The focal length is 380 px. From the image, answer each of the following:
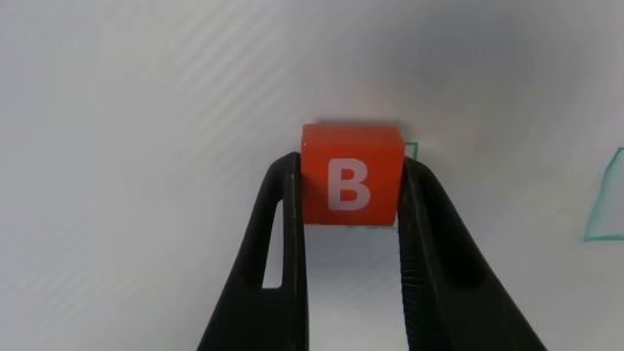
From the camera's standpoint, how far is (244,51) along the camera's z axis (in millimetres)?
124

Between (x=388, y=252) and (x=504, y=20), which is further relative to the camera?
(x=388, y=252)

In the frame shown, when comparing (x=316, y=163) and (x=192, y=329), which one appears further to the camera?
(x=192, y=329)

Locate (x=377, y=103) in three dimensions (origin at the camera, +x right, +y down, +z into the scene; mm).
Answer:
(22, -24, 129)

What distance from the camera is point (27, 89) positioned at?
132 millimetres

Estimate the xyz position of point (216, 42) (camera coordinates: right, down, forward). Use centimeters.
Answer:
(-3.1, -4.3, 12.3)

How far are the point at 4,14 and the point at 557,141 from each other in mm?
190

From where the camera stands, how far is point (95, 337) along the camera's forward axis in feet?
0.60

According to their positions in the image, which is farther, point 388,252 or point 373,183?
point 388,252

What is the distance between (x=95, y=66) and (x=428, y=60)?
111 millimetres

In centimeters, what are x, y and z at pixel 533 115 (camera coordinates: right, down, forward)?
(7.6, -2.0, 12.8)

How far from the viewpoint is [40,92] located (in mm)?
133

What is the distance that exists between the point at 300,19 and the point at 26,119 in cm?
10.5

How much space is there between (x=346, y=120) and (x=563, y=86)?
72 mm

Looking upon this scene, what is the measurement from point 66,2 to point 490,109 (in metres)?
0.14

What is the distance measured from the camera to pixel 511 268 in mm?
155

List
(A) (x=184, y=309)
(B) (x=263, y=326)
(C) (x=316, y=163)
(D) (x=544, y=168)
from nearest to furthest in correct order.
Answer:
(B) (x=263, y=326) → (C) (x=316, y=163) → (D) (x=544, y=168) → (A) (x=184, y=309)

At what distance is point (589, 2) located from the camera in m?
0.11

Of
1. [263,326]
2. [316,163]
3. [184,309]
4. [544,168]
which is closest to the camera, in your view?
[263,326]

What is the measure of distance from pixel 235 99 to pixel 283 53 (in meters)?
0.02

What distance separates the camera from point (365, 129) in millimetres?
124

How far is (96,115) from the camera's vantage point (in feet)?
0.44

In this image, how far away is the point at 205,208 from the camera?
0.489 ft
